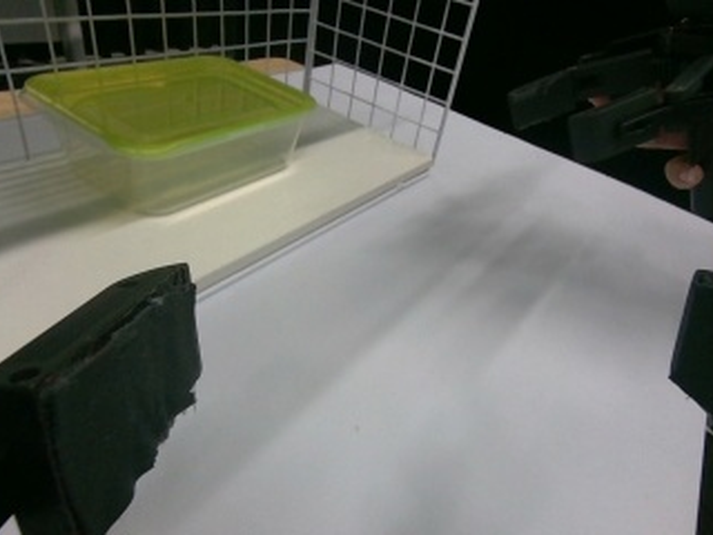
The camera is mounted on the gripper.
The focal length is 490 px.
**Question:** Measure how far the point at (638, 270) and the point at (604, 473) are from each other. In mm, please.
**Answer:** 206 millimetres

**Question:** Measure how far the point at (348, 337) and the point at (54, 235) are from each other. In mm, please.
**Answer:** 163 millimetres

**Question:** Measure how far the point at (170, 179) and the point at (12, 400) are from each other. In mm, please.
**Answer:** 244 millimetres

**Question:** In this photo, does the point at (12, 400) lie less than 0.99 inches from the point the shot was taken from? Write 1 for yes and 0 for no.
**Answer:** 0

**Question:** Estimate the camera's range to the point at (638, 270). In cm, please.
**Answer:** 36.6 centimetres

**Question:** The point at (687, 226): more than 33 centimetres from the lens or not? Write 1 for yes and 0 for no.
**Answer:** 1

